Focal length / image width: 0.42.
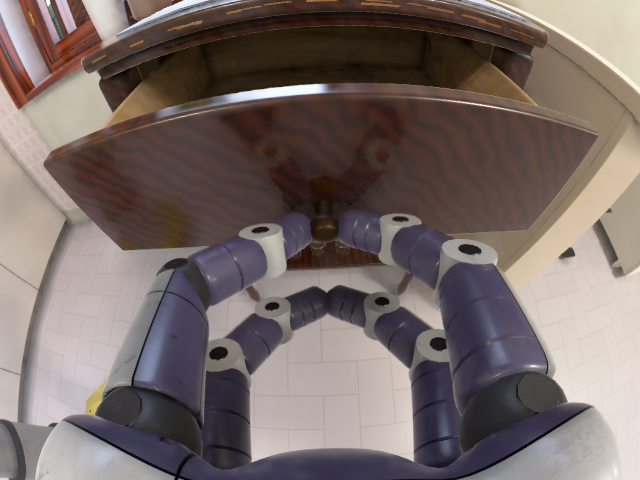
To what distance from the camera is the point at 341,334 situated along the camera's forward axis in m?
0.844

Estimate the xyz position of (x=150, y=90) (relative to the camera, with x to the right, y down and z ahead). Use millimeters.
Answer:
(-206, -182, 247)

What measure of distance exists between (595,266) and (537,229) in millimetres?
1133

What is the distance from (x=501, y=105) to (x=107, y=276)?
1429 millimetres

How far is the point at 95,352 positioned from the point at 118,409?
4.122ft

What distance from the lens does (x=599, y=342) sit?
68.2 centimetres

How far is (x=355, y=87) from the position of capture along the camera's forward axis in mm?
124

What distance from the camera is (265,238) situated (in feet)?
0.469

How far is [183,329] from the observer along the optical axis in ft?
0.251

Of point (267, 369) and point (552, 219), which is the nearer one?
point (552, 219)

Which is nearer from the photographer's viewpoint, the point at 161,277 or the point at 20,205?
the point at 161,277

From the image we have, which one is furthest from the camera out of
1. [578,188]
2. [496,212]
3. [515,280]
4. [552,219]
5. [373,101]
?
[515,280]

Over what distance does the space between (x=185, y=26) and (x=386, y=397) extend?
3.083 ft

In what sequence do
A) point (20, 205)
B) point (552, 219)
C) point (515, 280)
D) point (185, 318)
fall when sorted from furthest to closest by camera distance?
1. point (20, 205)
2. point (515, 280)
3. point (552, 219)
4. point (185, 318)

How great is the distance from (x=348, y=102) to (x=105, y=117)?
1.039m

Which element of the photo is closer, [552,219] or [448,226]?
[448,226]

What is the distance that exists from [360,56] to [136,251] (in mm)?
1194

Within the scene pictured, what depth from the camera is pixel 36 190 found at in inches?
33.78

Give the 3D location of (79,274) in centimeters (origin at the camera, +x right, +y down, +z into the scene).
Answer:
(-124.6, 17.9, 99.5)

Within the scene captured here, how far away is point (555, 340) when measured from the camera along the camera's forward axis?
0.738m

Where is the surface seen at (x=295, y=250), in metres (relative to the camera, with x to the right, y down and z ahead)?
(-0.015, 0.007, 0.168)

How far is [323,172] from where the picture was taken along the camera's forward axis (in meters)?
0.165

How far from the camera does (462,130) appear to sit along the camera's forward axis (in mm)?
135
